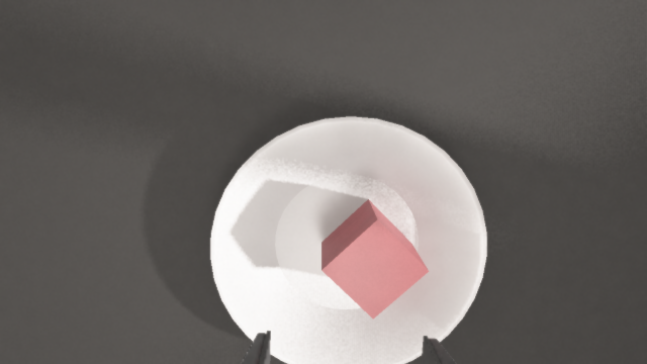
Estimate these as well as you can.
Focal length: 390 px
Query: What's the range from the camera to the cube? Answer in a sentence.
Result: Relative to the camera, the cube sits at a depth of 18.9 centimetres.
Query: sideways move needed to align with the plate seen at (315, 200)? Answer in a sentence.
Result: The side offset from the fingertips to the plate works out to 1.1 centimetres left.
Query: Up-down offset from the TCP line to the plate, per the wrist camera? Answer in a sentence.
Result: Looking through the wrist camera, the vertical separation between the gripper's forward line and the plate is 2.1 centimetres up.
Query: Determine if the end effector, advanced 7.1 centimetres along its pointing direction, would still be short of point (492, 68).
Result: yes
